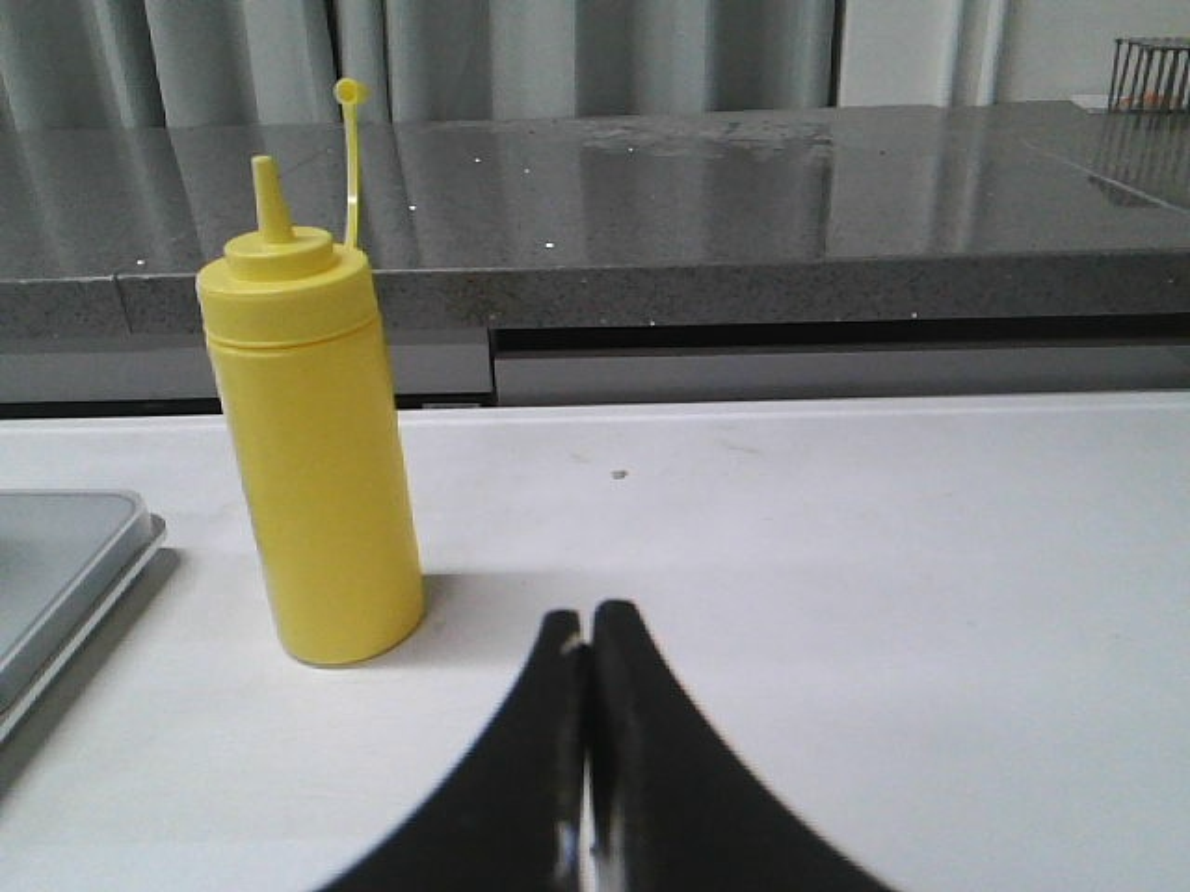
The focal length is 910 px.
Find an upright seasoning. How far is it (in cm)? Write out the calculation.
Pixel: (317, 446)
Edge pixels: (219, 388), (389, 368)
Size in the image = sqrt((389 - 219)^2 + (388 - 368)^2) = 171 px
Physical size: about 6.0 cm
Depth = focal length * physical size / size in the image = 910 * 6.0 / 171 = 31.9 cm
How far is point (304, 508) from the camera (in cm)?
34.6
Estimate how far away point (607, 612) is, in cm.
10.9
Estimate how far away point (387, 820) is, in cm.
31.4
